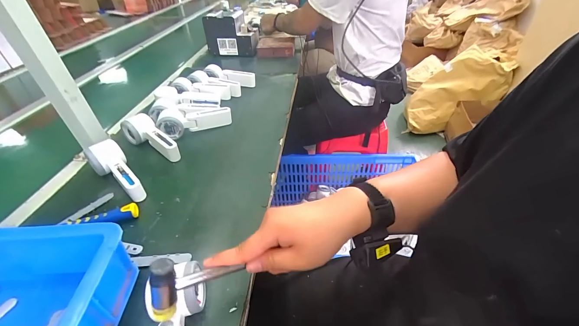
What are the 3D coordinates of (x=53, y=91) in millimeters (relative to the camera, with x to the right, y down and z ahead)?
(-446, -135, 504)

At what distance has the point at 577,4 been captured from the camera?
1.120 metres

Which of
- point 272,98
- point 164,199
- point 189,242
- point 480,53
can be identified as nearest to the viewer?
point 189,242

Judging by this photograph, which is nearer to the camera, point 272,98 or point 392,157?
point 272,98

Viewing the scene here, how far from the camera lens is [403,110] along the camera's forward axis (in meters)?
2.012

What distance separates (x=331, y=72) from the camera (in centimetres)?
112.9

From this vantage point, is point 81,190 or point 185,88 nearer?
point 81,190

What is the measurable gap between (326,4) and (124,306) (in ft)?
3.041

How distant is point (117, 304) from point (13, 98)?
121.4 cm

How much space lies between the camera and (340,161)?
1.099 m

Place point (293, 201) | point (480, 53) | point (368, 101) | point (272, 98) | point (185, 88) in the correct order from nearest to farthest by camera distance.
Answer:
1. point (185, 88)
2. point (272, 98)
3. point (368, 101)
4. point (293, 201)
5. point (480, 53)

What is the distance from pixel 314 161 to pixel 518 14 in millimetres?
2037

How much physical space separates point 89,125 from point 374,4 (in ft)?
2.730

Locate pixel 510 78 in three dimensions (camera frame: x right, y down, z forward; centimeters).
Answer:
(129.3, -49.2, 156.1)

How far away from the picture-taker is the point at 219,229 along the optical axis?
42.3 cm

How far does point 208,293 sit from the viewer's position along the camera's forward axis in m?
0.344

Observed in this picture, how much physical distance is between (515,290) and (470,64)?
1980 mm

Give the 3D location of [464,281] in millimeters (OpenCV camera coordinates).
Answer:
(155, 105, 237)

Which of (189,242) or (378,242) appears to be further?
(189,242)

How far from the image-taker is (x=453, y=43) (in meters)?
2.376

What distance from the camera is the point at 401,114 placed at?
2.018 m

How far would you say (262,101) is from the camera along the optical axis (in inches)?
31.81

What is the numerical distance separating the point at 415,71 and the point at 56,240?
2639mm
